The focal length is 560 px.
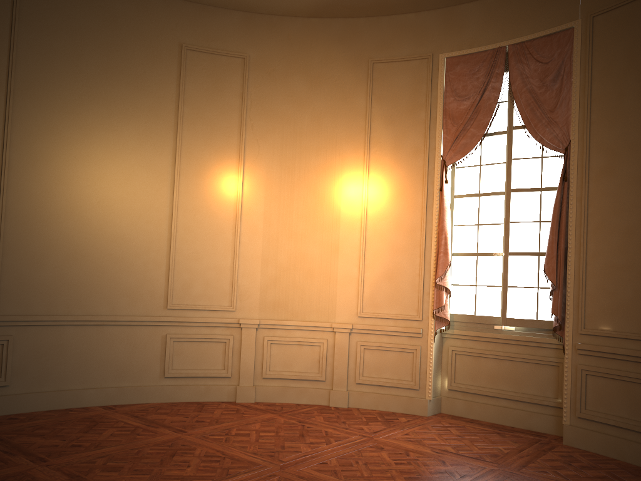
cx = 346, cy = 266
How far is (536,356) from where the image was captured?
5290mm

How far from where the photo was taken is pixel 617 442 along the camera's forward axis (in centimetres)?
444

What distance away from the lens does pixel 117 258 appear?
560cm

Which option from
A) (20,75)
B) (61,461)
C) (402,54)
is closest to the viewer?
(61,461)

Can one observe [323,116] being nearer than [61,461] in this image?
No

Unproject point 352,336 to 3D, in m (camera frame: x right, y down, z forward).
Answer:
(0.06, 0.75, 5.99)

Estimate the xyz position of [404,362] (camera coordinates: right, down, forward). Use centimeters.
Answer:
(61, 101, 581)

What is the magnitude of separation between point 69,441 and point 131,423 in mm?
657

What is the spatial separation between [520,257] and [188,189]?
3.49 m

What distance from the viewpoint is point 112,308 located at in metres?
5.57

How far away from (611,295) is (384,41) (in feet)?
11.7

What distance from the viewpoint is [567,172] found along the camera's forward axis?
196 inches

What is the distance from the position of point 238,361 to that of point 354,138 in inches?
107

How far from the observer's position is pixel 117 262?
560 centimetres

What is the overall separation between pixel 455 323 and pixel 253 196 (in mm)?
2568

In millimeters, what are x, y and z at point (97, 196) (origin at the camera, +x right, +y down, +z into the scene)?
(-2465, -691, 5499)

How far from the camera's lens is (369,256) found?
19.6 feet

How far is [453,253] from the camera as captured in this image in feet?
19.4

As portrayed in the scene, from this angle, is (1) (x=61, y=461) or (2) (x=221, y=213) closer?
(1) (x=61, y=461)

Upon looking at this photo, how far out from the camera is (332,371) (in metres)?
6.00

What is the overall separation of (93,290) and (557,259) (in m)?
4.42

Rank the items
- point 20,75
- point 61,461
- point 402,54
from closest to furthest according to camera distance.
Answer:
point 61,461 < point 20,75 < point 402,54

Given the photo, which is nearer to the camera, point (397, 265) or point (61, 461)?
point (61, 461)
